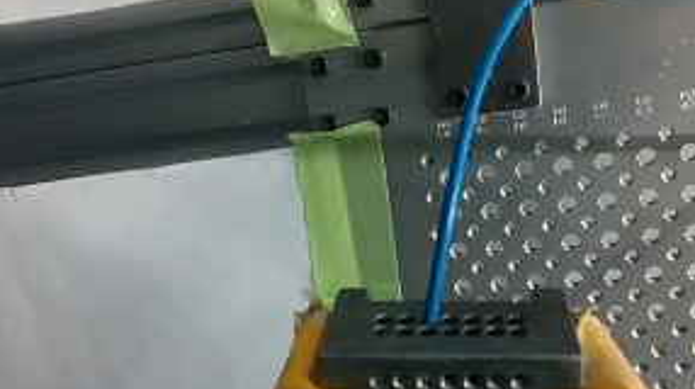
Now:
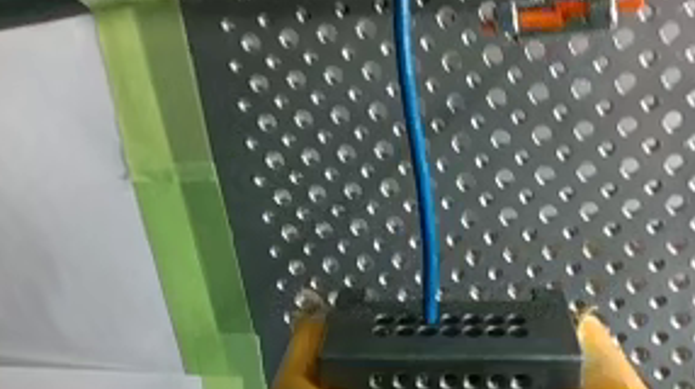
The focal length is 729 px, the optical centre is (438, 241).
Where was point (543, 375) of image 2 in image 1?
moved
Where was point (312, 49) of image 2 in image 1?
[508, 184]
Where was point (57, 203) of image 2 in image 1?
[238, 320]
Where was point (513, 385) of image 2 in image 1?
moved
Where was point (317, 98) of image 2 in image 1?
[509, 228]
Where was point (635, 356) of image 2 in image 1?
out of view
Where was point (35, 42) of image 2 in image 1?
[235, 171]
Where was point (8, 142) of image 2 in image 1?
[196, 262]
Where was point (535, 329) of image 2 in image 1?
on the gripper
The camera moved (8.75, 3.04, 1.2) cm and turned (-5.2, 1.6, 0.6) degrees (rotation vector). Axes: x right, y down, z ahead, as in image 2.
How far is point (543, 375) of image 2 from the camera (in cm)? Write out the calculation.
In image 1: it moved, so can't triangulate
Depth ≈ 11.4 cm
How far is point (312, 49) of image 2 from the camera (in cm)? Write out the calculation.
In image 1: (508, 184)
Lens distortion: small
Without the rotation = (508, 184) rotated by (5.2, -1.6, -0.6) degrees = (487, 116)
Shift in x = 487 - 312 = 175 px
Pixels from centre = 487 - 438 = 49 px
Depth = (focal length · move right - pixels from centre · move ahead) / shift = (729 · 8.75 - 49 · 1.2) / 175 = (6378.75 - 58.8) / 175 = 6319.95 / 175 = 36.1 cm
